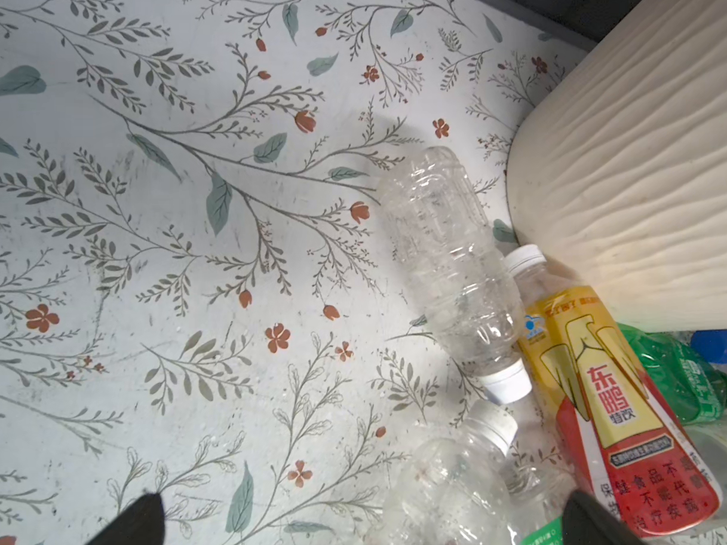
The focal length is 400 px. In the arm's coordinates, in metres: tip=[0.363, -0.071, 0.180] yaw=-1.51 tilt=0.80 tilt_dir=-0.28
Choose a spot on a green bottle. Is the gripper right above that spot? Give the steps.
Green bottle: pixel (697, 388)
Spot straight below the gripper: (270, 451)
Error right in the picture ≈ 0.327 m
Error up in the picture ≈ 0.035 m
Picture right, in the arm's axes = (cos(yaw), sin(yaw)) = (cos(-1.51), sin(-1.51)) = (0.061, -0.998)
Picture up, in the arm's axes = (-sin(yaw), cos(yaw)) = (0.998, 0.061)
Move = error right × picture right + error up × picture up = 0.327 × (0.061, -0.998) + 0.035 × (0.998, 0.061) = (0.055, -0.324) m
Goal = tip + move = (0.363, -0.071) + (0.055, -0.324) = (0.418, -0.395) m
Distance to move = √(0.055² + (-0.324)²) = 0.329 m
Lined up (within 0.02 m)? 0.329 ≥ 0.02, so no
